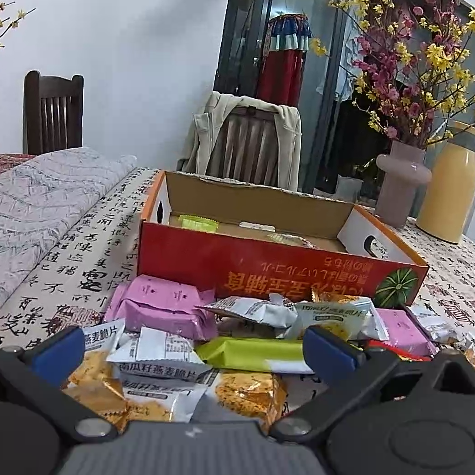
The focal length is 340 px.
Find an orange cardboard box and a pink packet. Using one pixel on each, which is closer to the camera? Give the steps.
Orange cardboard box: at (274, 261), depth ≈ 32.3 cm
Pink packet: at (164, 306), depth ≈ 28.1 cm
Compare the depths: 28.1 < 32.3
Answer: pink packet
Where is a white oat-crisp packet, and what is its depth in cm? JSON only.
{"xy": [155, 348], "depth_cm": 21.8}
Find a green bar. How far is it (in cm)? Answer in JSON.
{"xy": [246, 352], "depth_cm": 22.7}
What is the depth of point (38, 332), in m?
0.253
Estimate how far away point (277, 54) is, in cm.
146.1
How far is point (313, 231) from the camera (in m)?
0.553
